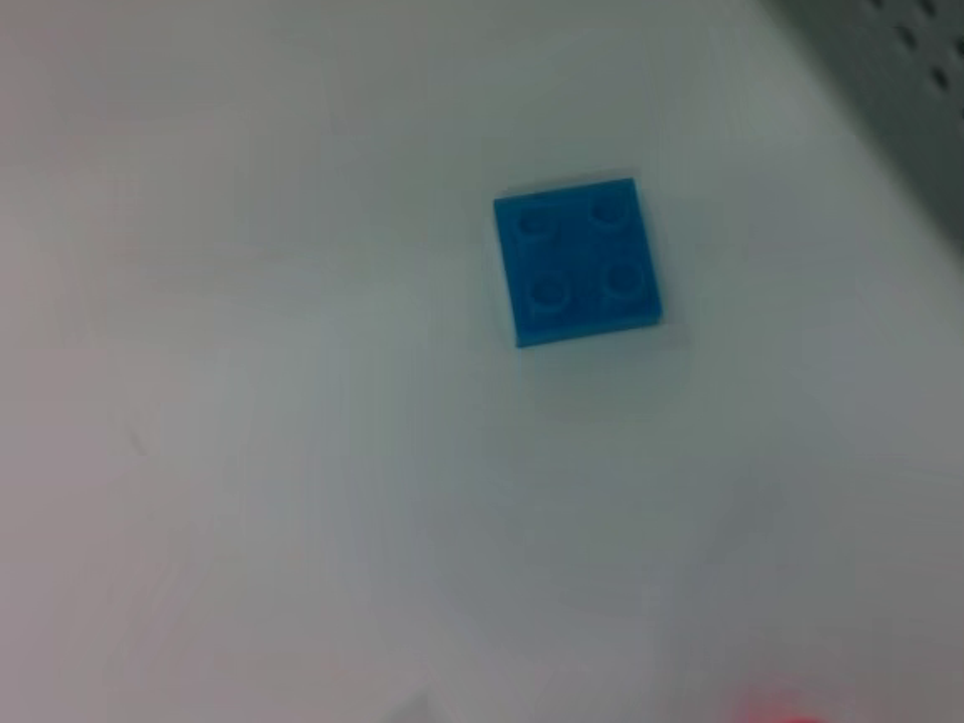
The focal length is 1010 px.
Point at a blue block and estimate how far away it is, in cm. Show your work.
Position in the image: (577, 259)
Edges: (566, 188), (590, 335)
Span in the image = √((590 − 566)² + (335 − 188)²) = 149 px
Physical span ≈ 3.3 cm
Distance from the camera = focal length × physical span ÷ span in the image = 1010 × 3.3 ÷ 149 = 22.4 cm
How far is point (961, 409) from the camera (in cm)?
21.7
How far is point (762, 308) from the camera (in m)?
0.222
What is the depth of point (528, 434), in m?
0.212
